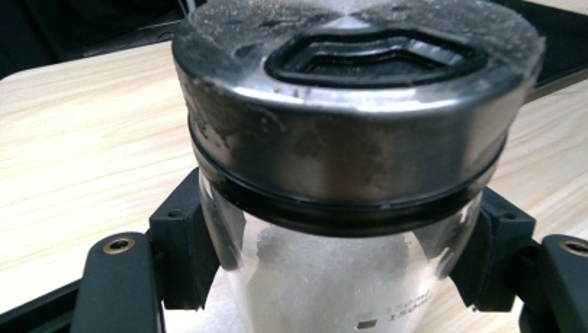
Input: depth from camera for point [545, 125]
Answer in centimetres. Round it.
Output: about 23 centimetres
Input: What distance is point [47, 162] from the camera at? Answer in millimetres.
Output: about 229 millimetres
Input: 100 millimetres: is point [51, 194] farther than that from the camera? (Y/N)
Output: Y
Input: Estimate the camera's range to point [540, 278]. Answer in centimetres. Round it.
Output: about 6 centimetres
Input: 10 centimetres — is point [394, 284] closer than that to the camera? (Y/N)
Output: Y
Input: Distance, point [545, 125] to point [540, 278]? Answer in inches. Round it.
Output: about 9 inches
